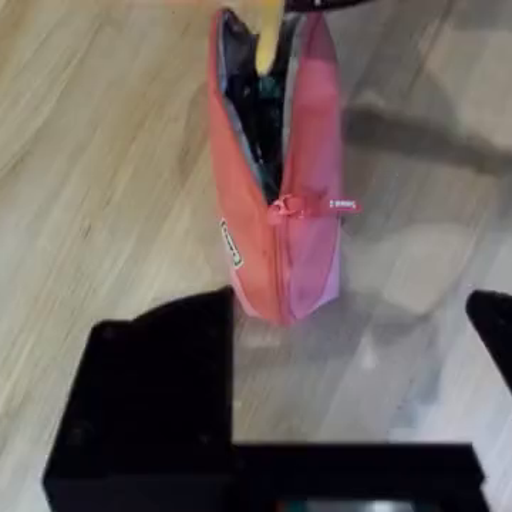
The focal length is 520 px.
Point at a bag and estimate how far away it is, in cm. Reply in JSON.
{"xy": [285, 272], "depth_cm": 33.1}
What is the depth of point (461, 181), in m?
0.418
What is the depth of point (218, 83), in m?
0.363
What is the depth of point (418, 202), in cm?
41.8
